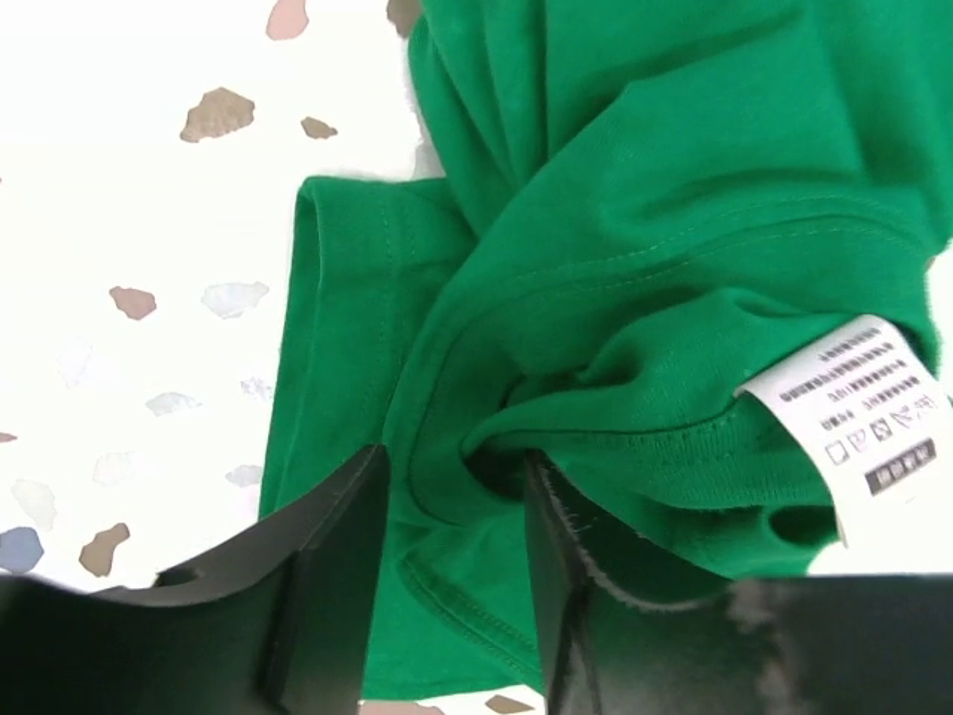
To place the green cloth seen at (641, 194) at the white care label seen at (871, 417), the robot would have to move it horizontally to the right in the image.
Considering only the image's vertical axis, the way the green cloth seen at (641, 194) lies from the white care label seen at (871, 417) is up.
